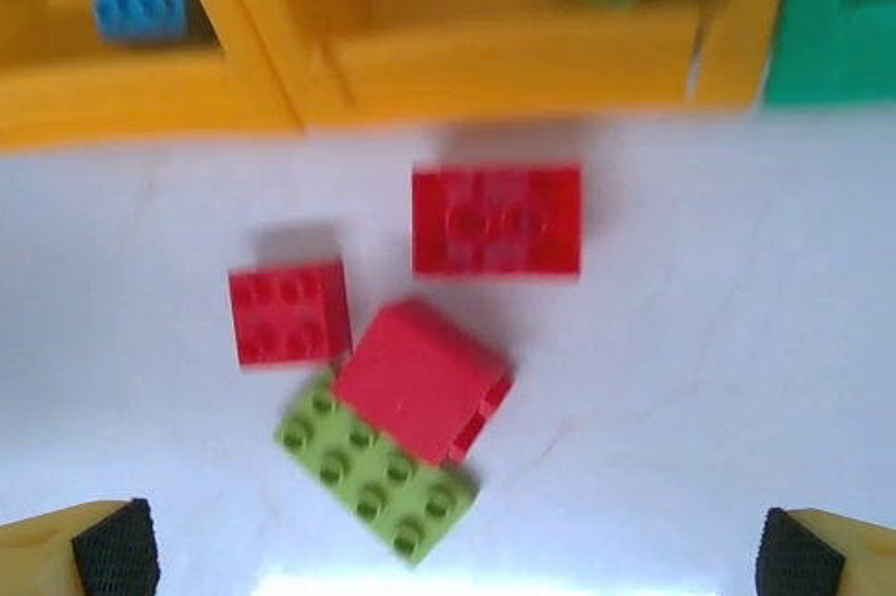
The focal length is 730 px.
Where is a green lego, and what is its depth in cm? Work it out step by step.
Location: (378, 477)
Edges: (299, 395), (449, 530)
Size in pixels = √((449 - 299)² + (530 - 395)²) = 202 px
Actual size ≈ 6.4 cm
Distance from the camera = focal length × actual size / size in pixels = 730 × 6.4 / 202 = 23.1 cm
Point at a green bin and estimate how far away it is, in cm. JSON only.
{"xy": [819, 6], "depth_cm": 15.2}
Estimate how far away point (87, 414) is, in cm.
26.7
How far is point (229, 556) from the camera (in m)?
0.257
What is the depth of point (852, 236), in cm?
20.2
